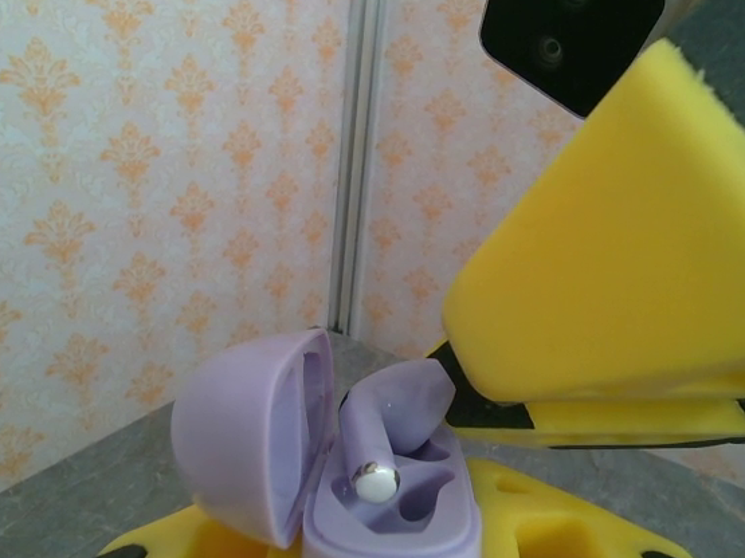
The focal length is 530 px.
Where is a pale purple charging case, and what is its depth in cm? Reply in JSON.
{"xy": [258, 448], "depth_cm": 5.4}
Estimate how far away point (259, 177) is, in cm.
63.8
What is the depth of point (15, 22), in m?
0.379
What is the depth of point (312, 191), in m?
0.734
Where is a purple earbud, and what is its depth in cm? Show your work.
Location: (392, 411)
Edges: (348, 396), (422, 445)
Apparent size = sqrt((422 - 348)^2 + (445 - 396)^2) = 89 px
Physical size ≈ 1.4 cm
Depth = focal length * physical size / apparent size = 530 * 1.4 / 89 = 8.3 cm
